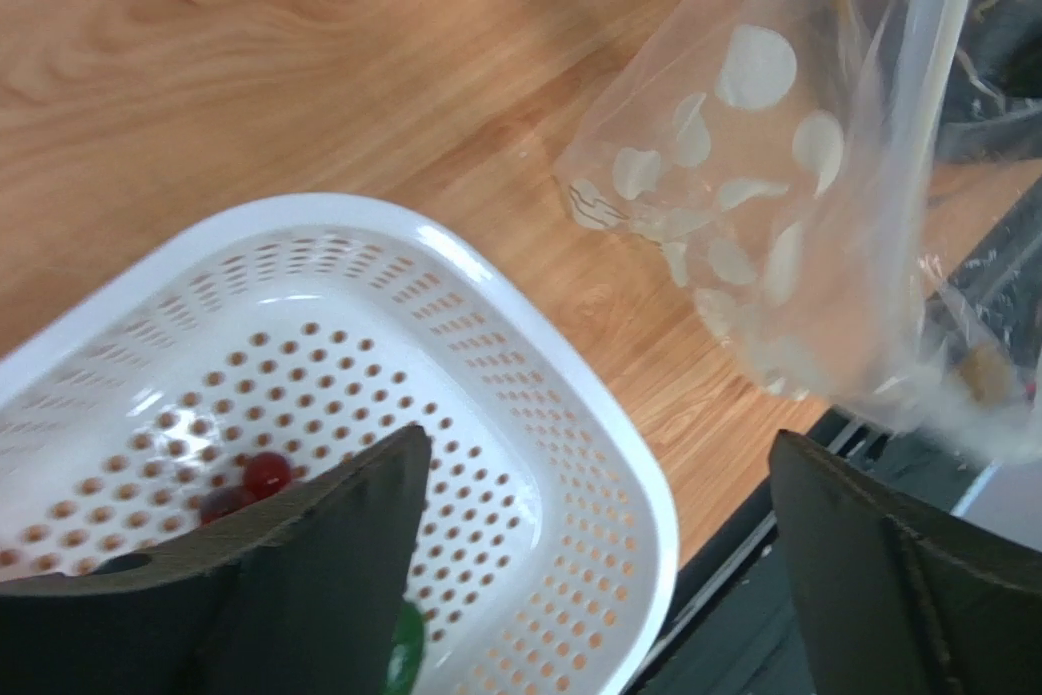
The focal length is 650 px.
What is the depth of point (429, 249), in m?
0.226
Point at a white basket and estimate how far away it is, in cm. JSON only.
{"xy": [316, 326], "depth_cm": 28.8}
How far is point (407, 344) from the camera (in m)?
0.307
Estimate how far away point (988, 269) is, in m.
0.234
